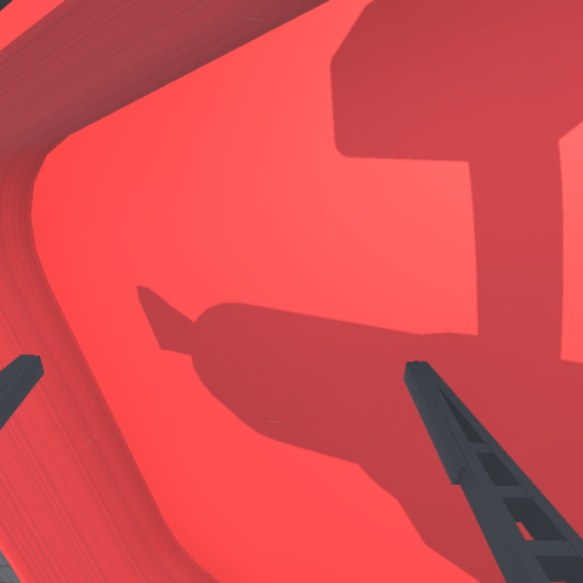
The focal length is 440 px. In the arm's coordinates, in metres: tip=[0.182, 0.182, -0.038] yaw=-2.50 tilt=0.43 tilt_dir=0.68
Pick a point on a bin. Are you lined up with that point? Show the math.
Bin: at (276, 277)
Spot straight below the gripper: (281, 305)
Error right in the image ≈ -0.002 m
Error up in the image ≈ 0.009 m
Image right, in the arm's axes = (cos(yaw), sin(yaw)) = (cos(-2.50), sin(-2.50)) = (-0.801, -0.598)
Image up, in the arm's axes = (-sin(yaw), cos(yaw)) = (0.598, -0.801)
Move = error right · image right + error up · image up = -0.002 · (-0.801, -0.598) + 0.009 · (0.598, -0.801) = (0.007, -0.006) m
New position = tip + move = (0.182, 0.182) + (0.007, -0.006) = (0.189, 0.176) m
Length of the move = √(0.007² + (-0.006)²) = 0.009 m
Lined up (within 0.02 m)? 0.009 < 0.02, so yes
